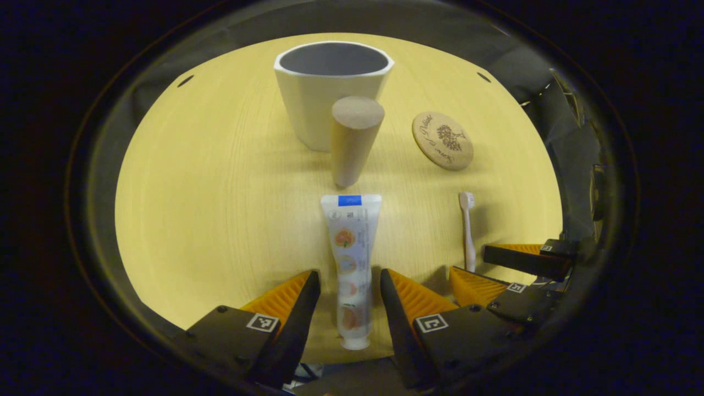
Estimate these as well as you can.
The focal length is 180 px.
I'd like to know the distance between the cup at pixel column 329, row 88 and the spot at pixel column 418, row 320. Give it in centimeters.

About 14.7 centimeters, straight-line.

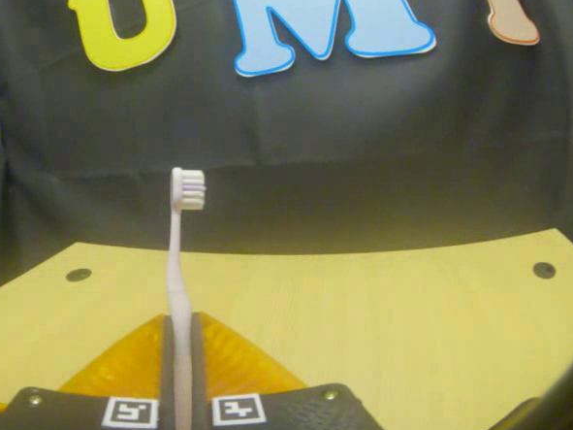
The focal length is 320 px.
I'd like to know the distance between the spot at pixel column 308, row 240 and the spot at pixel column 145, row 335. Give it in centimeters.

About 51.4 centimeters, straight-line.

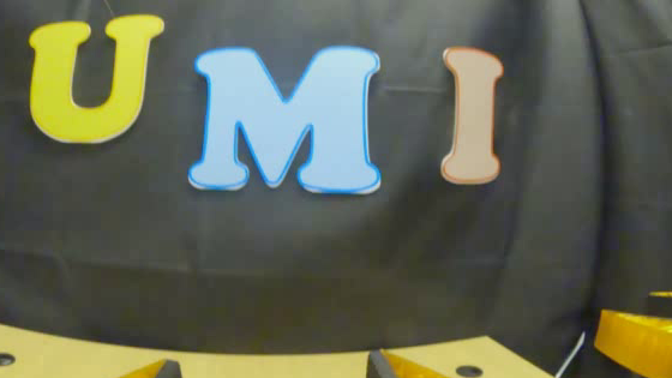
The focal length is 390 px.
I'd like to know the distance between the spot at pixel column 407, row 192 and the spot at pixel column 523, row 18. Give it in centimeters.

About 52.2 centimeters, straight-line.

